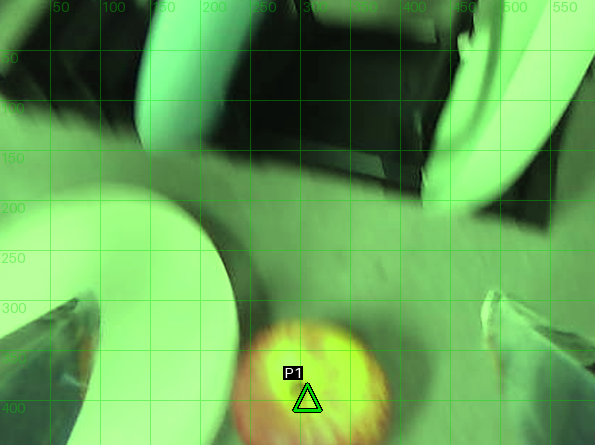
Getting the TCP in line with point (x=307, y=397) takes 0.6 cm to the right and 11.7 cm down.
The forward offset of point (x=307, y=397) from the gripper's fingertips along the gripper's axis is 11.6 cm.
